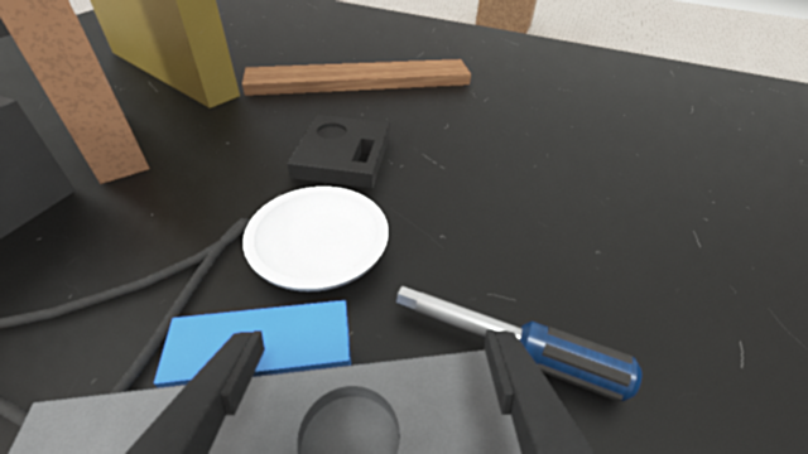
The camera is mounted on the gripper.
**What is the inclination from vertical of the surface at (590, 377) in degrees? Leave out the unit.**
22

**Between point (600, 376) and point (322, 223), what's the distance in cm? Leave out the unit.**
16

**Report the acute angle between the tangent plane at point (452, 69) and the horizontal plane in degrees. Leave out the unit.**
2

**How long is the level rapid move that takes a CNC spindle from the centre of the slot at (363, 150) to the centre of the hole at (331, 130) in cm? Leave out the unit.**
3

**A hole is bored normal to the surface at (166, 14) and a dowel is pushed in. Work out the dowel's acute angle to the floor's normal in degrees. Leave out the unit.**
90

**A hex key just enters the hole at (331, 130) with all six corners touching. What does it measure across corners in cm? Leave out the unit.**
2

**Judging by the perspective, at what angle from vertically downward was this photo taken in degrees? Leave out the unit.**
46

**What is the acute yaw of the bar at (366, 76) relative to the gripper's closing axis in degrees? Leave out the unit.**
11

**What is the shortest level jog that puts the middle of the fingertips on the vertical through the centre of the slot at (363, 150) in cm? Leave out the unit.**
17

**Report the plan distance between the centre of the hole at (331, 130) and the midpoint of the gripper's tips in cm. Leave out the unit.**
20

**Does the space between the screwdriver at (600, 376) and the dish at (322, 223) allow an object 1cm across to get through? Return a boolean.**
True

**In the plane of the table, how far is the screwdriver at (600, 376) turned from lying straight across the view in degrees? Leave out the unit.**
23

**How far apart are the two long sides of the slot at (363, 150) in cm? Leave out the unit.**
1

